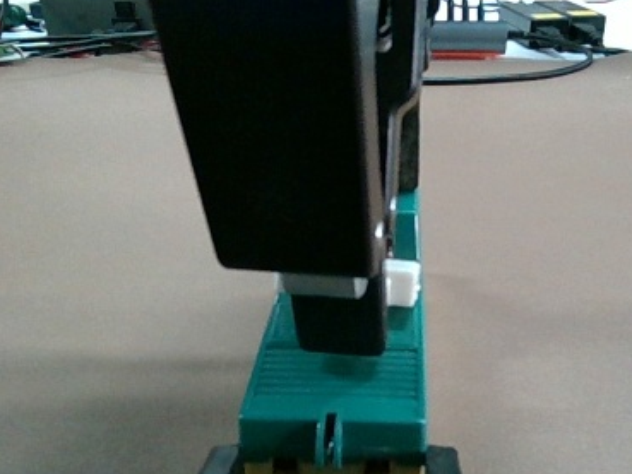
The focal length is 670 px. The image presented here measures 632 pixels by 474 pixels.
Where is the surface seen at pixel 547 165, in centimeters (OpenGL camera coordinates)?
(12.9, 4.0, -36.0)

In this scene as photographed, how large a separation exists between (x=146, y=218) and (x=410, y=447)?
21.5 centimetres

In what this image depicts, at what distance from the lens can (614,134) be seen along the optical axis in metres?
0.40

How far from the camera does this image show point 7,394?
8.34 inches

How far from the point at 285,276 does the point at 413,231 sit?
7.4 centimetres

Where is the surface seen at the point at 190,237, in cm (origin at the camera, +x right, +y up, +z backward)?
(-5.5, 0.0, -30.5)

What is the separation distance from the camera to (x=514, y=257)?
269 millimetres

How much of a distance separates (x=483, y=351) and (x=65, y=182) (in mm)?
260

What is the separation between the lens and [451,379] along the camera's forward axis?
20.1 centimetres

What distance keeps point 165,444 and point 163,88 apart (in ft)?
1.37

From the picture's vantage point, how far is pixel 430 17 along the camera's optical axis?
15.5cm

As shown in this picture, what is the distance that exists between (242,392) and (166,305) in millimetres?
62

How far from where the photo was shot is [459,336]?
0.725ft

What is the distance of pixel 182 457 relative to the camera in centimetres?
18.1

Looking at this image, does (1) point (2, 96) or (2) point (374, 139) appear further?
(1) point (2, 96)

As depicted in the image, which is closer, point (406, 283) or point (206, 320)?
point (406, 283)

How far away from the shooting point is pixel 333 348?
15.3cm

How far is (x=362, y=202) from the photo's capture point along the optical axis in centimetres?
11.2

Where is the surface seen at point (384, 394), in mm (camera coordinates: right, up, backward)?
(16, -36, -150)

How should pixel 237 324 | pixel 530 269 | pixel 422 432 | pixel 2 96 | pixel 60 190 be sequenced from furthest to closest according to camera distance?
pixel 2 96
pixel 60 190
pixel 530 269
pixel 237 324
pixel 422 432

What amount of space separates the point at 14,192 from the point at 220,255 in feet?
0.92

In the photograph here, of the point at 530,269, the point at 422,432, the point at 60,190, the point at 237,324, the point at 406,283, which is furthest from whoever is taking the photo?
the point at 60,190

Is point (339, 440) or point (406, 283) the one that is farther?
point (406, 283)
